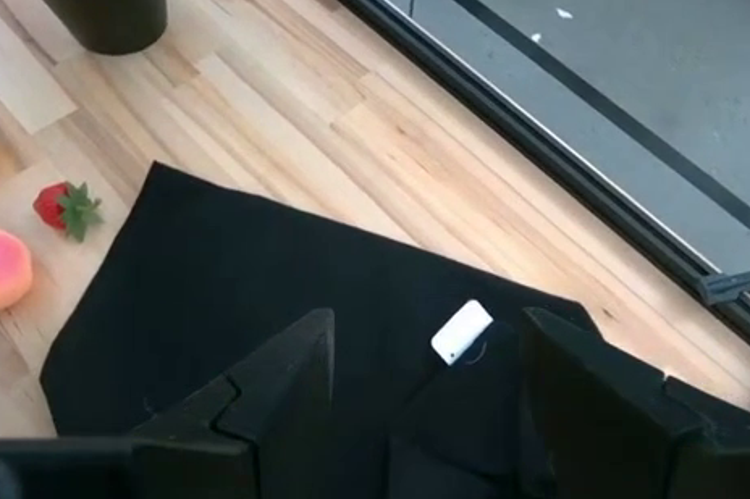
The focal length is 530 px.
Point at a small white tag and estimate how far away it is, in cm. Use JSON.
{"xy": [471, 322], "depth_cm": 38.1}
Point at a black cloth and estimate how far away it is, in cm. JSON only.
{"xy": [225, 262], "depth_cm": 38.0}
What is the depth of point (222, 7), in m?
0.494
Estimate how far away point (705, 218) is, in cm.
151.9
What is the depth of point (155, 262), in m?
0.374
